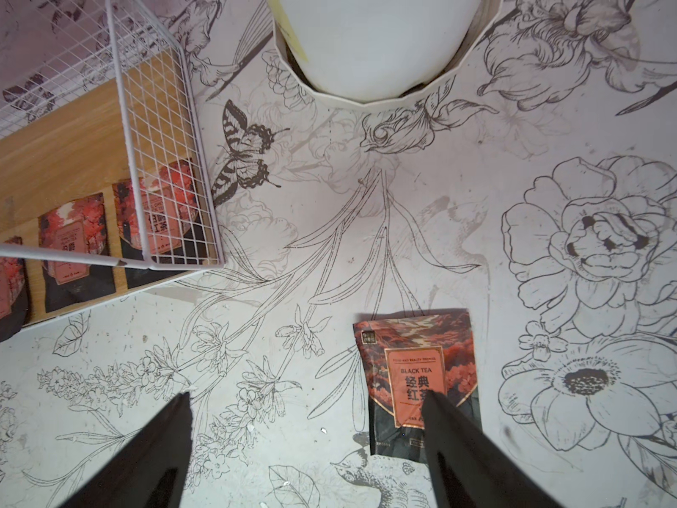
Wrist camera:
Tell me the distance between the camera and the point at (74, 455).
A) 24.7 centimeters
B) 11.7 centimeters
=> A
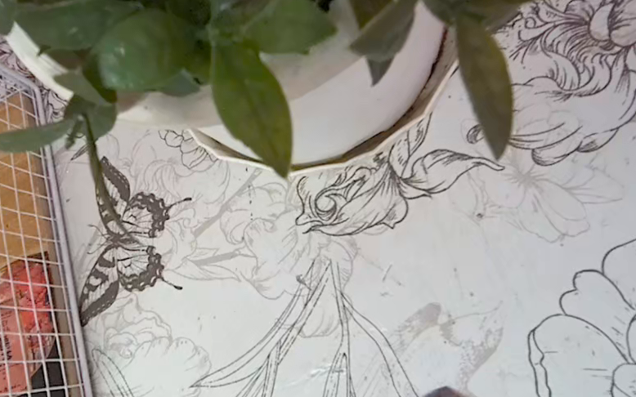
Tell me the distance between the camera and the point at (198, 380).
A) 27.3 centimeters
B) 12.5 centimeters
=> A
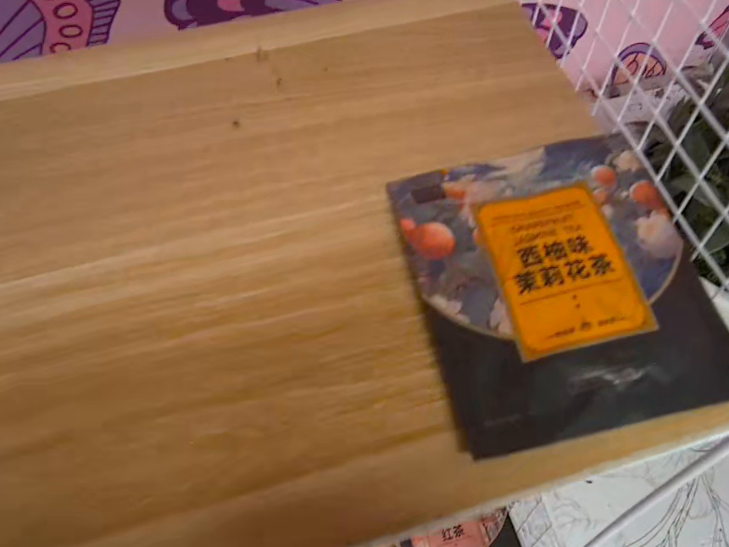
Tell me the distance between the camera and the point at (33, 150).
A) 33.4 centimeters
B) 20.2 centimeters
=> B
